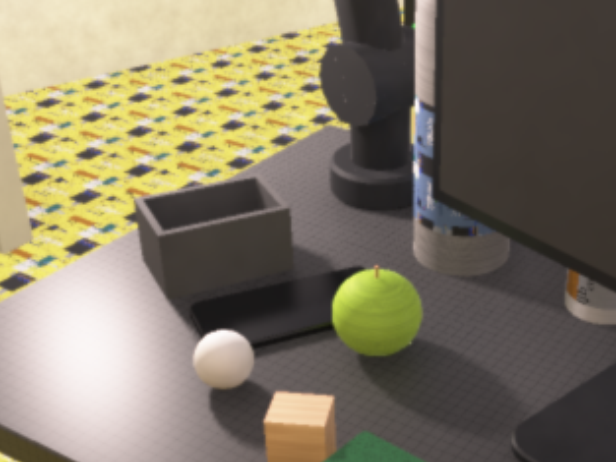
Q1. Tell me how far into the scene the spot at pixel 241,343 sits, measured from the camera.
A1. 77.0 centimeters.

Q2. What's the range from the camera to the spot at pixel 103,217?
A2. 259.9 centimeters.

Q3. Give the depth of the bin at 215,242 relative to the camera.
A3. 88.9 centimeters.

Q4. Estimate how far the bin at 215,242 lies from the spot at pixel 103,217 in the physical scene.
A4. 175.7 centimeters.

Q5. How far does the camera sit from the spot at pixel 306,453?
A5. 67.9 centimeters.

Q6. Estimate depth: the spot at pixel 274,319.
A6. 84.8 centimeters.

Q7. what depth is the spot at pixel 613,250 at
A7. 66.5 centimeters.

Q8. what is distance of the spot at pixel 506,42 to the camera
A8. 68.6 centimeters.

